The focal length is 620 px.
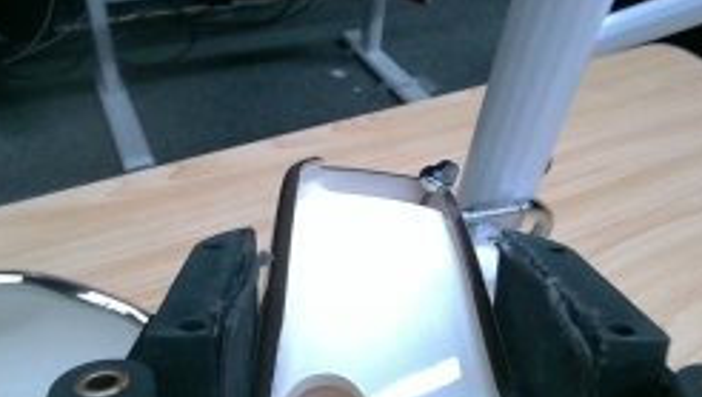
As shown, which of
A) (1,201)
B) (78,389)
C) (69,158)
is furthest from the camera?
(69,158)

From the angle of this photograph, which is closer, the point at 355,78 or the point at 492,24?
the point at 355,78

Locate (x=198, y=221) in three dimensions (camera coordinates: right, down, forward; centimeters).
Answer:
(-9.0, 1.4, 36.0)

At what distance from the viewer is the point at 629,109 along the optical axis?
1.630 feet

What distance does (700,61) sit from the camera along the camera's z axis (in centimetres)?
56.7

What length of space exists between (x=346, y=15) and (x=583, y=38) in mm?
2091

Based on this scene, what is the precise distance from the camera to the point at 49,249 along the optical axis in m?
0.332

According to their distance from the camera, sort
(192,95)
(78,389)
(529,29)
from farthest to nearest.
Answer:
(192,95) → (529,29) → (78,389)

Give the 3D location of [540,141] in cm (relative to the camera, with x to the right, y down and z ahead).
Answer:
(4.5, -1.3, 15.3)

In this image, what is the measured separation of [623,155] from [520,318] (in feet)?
1.286

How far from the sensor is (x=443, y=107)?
47.7 cm

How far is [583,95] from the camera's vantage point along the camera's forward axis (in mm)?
507

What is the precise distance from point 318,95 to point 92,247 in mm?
1444

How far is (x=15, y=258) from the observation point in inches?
12.81

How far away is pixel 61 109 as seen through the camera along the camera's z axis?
1.579m

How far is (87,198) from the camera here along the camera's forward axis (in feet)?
1.203

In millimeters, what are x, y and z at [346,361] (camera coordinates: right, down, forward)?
(-1, 24, 89)

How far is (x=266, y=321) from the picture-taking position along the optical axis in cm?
9.3

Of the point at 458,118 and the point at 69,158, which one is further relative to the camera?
the point at 69,158

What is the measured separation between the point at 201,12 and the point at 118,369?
84.68 inches

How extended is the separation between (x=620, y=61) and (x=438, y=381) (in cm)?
53.8

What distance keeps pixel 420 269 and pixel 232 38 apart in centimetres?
195.3
